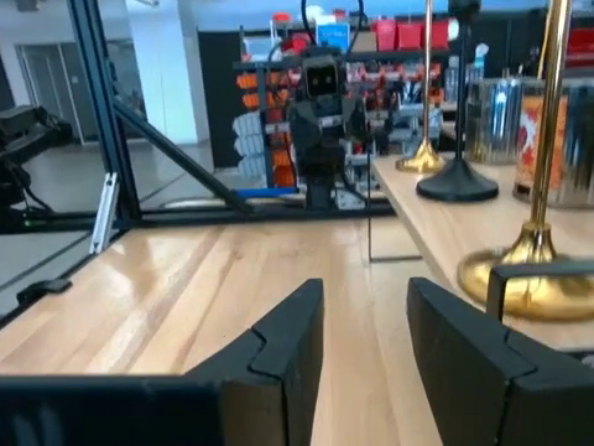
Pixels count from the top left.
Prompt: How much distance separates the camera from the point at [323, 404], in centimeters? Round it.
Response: 33 cm.

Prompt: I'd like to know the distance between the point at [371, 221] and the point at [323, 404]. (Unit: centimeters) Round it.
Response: 44 cm.

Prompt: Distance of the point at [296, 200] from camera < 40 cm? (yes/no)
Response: No.

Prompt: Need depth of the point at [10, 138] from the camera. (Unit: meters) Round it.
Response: 0.77 m.

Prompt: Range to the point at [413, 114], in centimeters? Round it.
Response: 224 cm.

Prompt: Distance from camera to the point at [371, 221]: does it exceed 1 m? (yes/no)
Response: No.

